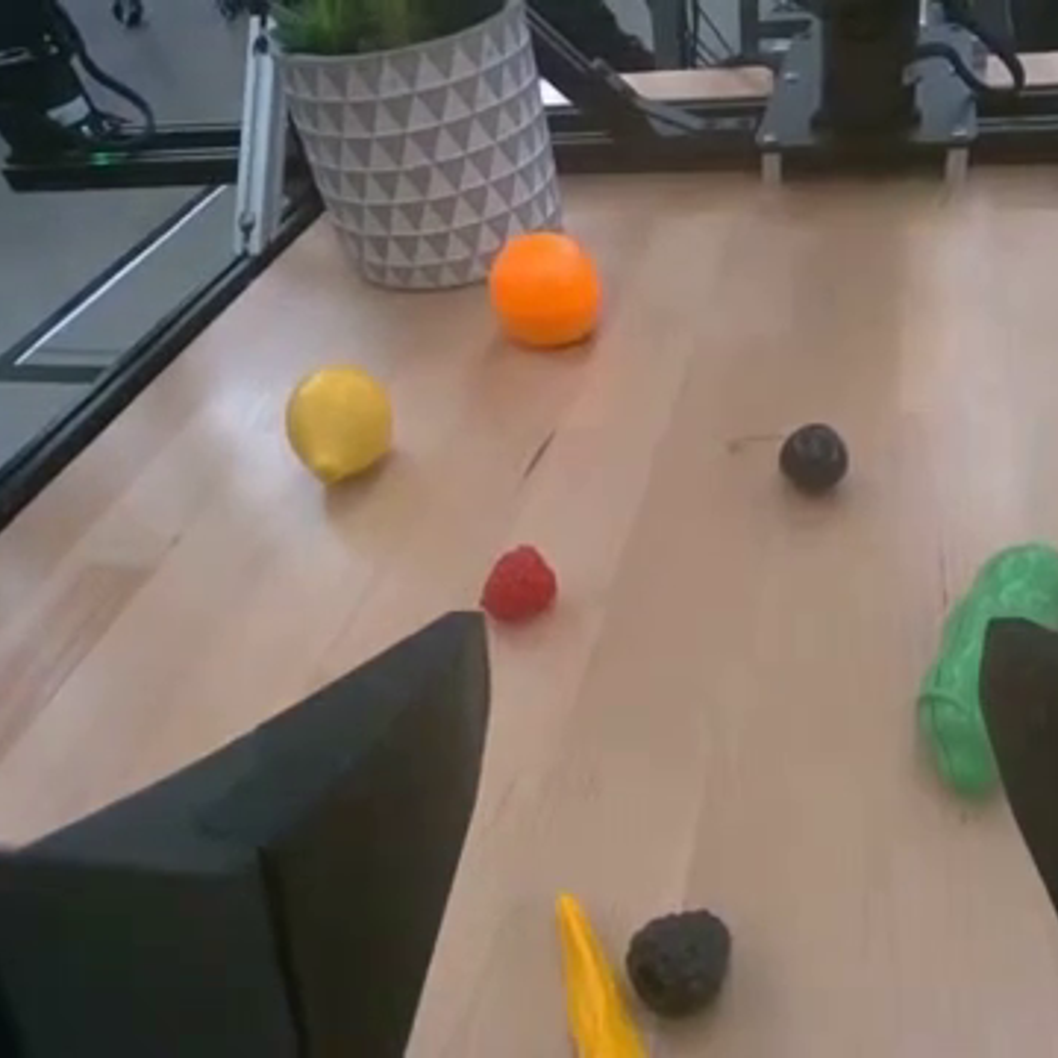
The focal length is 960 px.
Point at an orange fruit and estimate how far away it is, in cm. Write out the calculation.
Location: (548, 292)
Edge pixels: (545, 233), (545, 345)
Span in the image = 345 - 233 = 112 px
Physical span ≈ 5.2 cm
Depth = focal length × physical span / span in the image = 960 × 5.2 / 112 = 44.6 cm
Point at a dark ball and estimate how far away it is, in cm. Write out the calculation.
Location: (680, 944)
Edge pixels: (627, 963), (727, 963)
Span in the image = 727 - 627 = 100 px
Physical span ≈ 2.4 cm
Depth = focal length × physical span / span in the image = 960 × 2.4 / 100 = 23.0 cm
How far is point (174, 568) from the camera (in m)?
0.379
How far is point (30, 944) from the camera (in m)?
0.039
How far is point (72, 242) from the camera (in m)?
2.811
